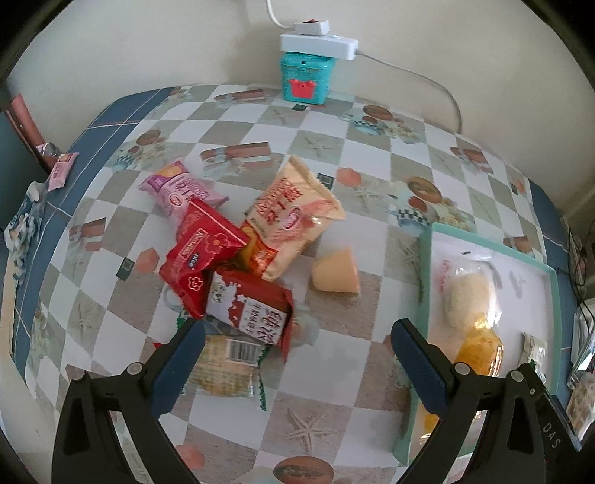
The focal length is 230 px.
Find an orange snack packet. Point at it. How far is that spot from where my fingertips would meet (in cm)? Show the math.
Where the fingertips would meet: pixel (296, 315), depth ≈ 13.1 cm
Orange snack packet: pixel (294, 210), depth ≈ 15.9 cm
Forward = object depth - fingertip depth = 15.9 - 13.1 = 2.8 cm
Right of the fingertips ≈ -0.1 cm
Down from the fingertips ≈ -6.6 cm
Total distance = √(forward² + right² + down²) = √(2.8² + (-0.1)² + (-6.6)²) = 7.2 cm
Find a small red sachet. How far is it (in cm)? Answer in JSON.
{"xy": [209, 239], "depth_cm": 16.7}
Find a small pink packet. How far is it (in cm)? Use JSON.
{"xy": [172, 185], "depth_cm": 19.9}
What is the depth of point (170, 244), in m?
0.213
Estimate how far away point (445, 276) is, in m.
0.192
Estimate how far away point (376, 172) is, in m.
0.258
